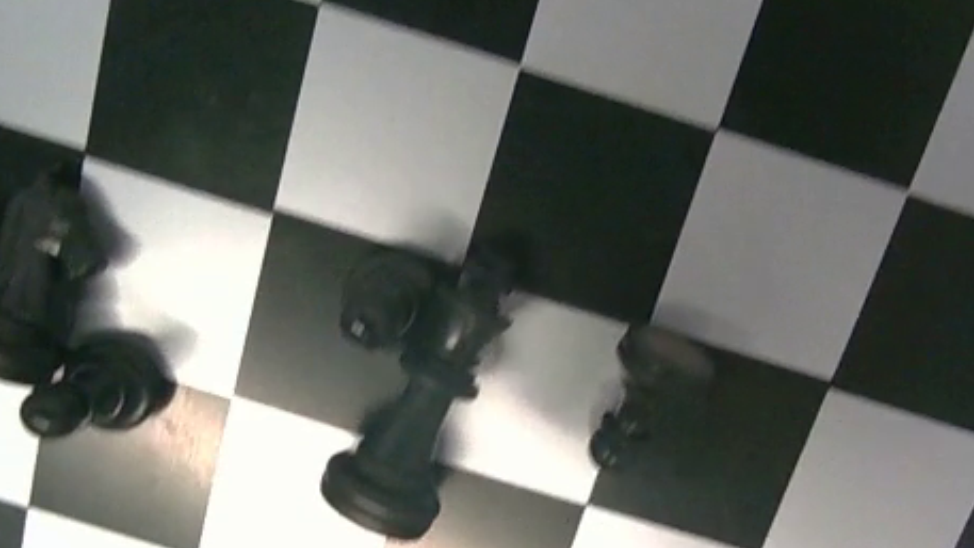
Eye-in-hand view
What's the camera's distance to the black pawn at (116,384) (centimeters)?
Roughly 13.3 centimeters.

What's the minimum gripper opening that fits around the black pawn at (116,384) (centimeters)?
Roughly 1.5 centimeters.

